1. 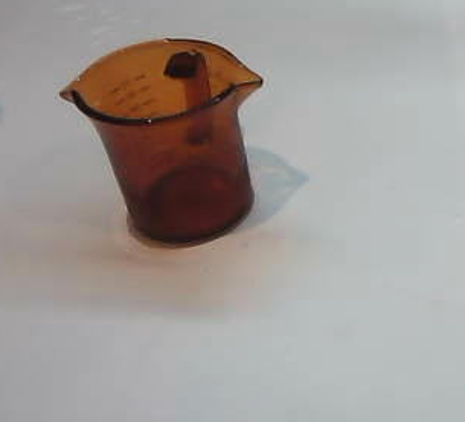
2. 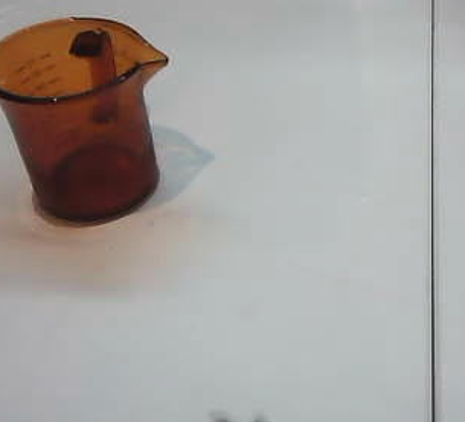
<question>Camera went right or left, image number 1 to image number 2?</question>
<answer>right</answer>
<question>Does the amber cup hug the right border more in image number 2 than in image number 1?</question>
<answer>no</answer>
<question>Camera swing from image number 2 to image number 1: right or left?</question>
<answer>left</answer>
